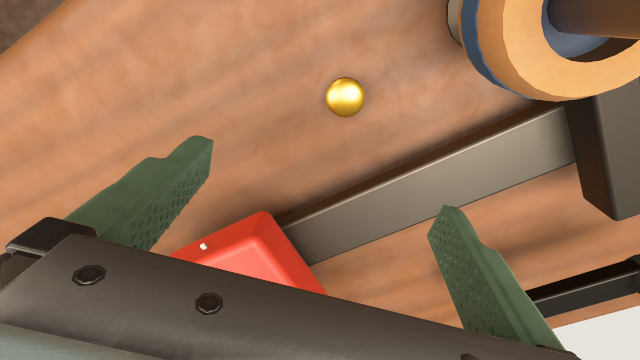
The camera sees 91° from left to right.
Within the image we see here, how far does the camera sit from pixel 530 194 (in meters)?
0.33

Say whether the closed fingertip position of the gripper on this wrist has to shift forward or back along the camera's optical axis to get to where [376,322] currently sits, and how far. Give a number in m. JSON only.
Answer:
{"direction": "back", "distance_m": 0.090}

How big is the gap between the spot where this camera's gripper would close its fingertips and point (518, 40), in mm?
118

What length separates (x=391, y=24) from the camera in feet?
0.87

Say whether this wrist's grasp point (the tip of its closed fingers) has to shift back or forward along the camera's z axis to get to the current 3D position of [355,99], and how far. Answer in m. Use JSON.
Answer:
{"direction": "forward", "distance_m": 0.134}

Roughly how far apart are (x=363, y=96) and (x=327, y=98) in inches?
1.28

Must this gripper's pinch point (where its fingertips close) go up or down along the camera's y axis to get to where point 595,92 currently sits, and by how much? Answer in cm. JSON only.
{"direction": "up", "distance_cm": 5.0}

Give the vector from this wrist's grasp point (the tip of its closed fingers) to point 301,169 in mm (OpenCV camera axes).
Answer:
(-22, -16, 178)

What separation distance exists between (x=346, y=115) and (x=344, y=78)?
1.30 inches

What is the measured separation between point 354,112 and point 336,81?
3.2cm

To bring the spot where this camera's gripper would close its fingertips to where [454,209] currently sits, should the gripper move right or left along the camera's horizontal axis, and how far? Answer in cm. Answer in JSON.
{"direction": "right", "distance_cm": 6.0}

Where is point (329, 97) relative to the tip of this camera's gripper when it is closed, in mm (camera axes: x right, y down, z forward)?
(6, -80, 135)

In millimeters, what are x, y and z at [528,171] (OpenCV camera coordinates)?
(185, -8, 283)

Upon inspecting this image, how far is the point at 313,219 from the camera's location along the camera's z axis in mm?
318

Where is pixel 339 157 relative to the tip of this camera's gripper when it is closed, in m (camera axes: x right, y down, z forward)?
(0.017, -0.028, 0.170)

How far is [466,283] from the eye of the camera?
119 millimetres

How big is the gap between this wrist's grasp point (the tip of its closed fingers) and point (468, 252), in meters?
0.07

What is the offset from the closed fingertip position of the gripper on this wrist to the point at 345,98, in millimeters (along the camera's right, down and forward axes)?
(20, -78, 134)

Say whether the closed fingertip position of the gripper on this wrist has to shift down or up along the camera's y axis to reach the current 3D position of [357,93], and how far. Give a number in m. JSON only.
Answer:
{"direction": "up", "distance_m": 0.082}

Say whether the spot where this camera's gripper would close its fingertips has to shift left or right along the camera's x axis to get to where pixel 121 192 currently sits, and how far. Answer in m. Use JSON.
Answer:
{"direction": "left", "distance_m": 0.062}
